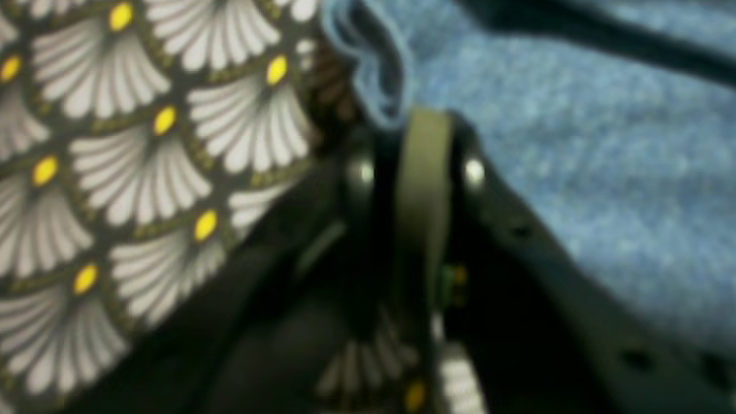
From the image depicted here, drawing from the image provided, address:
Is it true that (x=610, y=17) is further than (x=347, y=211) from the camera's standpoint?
Yes

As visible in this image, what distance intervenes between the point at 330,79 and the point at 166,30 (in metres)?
0.041

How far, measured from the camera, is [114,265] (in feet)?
0.418

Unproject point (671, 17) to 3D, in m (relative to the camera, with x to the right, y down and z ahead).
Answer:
(0.067, -0.042, 0.116)

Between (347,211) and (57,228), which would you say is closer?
(347,211)

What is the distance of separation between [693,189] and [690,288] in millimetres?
21

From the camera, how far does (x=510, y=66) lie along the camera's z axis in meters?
0.121

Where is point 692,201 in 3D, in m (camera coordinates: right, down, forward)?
(0.068, -0.001, 0.112)

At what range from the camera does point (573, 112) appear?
0.116 metres

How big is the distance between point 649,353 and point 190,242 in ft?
0.318

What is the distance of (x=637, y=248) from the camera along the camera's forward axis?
0.366ft

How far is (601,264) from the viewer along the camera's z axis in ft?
0.367

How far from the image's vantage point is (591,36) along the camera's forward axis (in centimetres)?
12.1

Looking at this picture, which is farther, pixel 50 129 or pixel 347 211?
pixel 50 129

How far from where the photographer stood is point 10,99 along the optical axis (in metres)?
0.133

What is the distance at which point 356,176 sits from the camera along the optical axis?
96 millimetres

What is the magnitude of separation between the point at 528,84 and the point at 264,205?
65mm

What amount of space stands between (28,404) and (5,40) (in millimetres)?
84

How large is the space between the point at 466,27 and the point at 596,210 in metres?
0.050

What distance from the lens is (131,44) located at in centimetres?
13.3

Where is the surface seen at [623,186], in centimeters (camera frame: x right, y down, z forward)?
(5.4, -0.4, 11.4)
